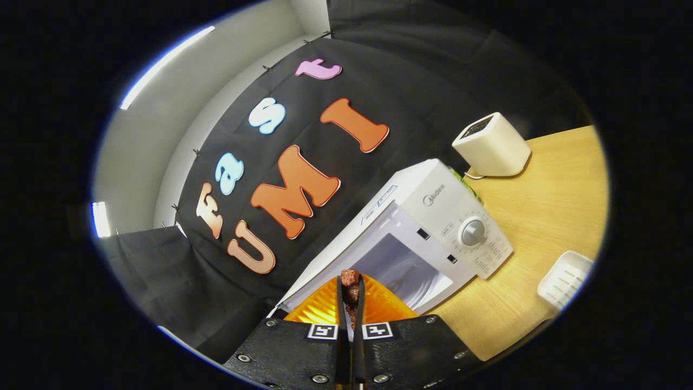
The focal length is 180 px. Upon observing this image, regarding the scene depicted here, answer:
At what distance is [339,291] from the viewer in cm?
10.8

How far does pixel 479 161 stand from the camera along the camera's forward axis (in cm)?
38.4

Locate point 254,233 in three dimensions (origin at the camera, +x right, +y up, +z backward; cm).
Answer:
(-45.1, -19.0, -73.3)

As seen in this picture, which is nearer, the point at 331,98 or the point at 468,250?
the point at 468,250

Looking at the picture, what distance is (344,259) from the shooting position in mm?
248

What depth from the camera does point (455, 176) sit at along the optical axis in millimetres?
186

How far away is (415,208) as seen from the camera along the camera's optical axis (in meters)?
0.20

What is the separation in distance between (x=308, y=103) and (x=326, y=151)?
304mm

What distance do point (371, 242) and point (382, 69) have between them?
90.5cm

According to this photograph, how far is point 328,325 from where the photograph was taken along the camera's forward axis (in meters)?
0.06

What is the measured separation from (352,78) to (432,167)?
0.78 metres

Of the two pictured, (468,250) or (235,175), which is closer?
(468,250)

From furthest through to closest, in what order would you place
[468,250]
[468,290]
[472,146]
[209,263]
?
[209,263], [472,146], [468,290], [468,250]

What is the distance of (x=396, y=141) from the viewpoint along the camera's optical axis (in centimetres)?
64.8

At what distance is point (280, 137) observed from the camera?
2.344ft

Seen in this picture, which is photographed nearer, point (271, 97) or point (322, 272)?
point (322, 272)

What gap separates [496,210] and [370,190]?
18.30 inches

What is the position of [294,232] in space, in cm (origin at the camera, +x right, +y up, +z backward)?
(-23.6, -16.8, -72.5)

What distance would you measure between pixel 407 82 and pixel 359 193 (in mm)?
653

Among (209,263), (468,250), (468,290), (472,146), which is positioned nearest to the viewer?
(468,250)

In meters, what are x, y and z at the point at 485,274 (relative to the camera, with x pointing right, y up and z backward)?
(0.229, -0.143, -0.193)

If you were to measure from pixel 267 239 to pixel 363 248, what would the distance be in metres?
0.65

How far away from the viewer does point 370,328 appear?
0.06 m
